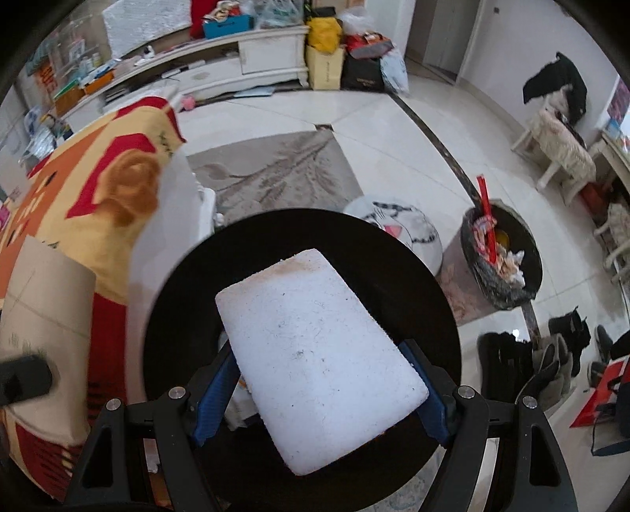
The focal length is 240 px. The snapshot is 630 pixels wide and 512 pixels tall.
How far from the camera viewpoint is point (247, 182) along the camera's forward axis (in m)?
0.822

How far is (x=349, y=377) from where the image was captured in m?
0.080

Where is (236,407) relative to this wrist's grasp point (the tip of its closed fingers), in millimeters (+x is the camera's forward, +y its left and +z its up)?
(63, 75, -80)

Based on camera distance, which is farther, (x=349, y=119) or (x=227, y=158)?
(x=349, y=119)

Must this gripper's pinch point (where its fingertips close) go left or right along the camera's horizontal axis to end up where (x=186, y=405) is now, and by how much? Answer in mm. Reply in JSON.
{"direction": "left", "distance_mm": 45}

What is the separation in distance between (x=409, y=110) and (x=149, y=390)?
1.742m

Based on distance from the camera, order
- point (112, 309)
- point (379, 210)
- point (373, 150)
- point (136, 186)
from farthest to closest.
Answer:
point (373, 150) → point (379, 210) → point (136, 186) → point (112, 309)

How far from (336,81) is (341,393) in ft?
5.805

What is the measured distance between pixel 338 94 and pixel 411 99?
22.41 inches

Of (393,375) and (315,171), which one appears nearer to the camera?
(393,375)

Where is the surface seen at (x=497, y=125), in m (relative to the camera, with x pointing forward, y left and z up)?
(1.361, -1.584, 1.354)

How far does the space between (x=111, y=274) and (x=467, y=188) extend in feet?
3.986

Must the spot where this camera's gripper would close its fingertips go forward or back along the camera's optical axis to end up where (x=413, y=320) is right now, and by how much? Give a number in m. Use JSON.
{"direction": "forward", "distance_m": 0.041}

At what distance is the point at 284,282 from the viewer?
0.352 ft

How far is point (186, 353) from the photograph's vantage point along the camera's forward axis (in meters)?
0.165

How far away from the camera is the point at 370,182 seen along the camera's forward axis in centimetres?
85.0

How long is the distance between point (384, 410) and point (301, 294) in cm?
5.7

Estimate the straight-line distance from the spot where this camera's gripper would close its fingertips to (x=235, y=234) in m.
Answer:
0.097

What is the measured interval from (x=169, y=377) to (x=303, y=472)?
12.4cm

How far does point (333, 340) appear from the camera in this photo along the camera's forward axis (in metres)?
0.089

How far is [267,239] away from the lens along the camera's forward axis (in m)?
0.179

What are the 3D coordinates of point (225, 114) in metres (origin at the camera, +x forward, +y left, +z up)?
(1.101, 0.529, 0.961)

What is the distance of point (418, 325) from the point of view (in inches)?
6.45

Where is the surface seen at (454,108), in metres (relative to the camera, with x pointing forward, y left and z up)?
(1.365, -1.119, 1.384)

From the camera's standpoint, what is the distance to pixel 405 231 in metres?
0.545

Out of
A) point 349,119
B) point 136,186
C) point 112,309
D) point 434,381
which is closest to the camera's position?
point 434,381

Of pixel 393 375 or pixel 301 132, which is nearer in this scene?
pixel 393 375
